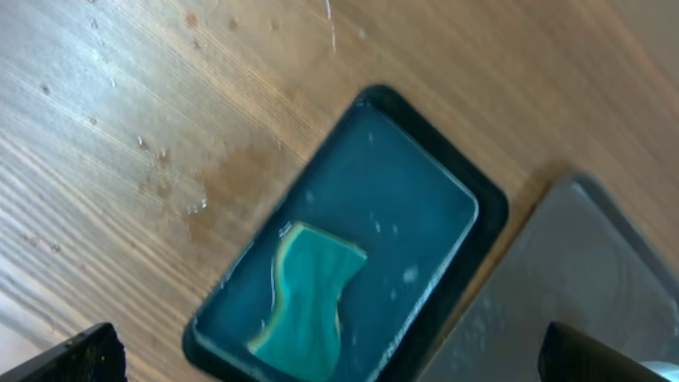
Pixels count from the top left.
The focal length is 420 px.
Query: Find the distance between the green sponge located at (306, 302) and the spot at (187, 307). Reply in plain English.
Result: Going straight from the green sponge located at (306, 302) to the spot at (187, 307) covers 0.100 m.
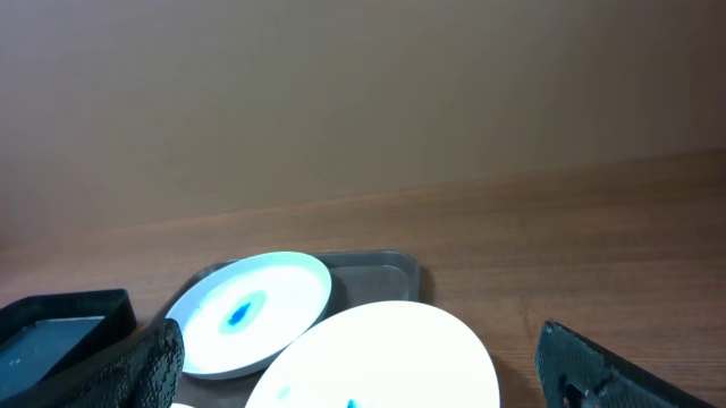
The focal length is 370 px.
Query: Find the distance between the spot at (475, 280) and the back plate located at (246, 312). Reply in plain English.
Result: Going straight from the spot at (475, 280) to the back plate located at (246, 312) covers 0.253 m.
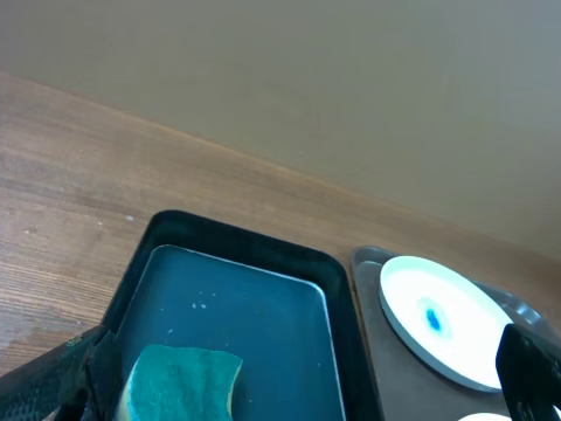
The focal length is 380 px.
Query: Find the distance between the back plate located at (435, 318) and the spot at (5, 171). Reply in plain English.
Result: Going straight from the back plate located at (435, 318) to the spot at (5, 171) covers 0.471 m.
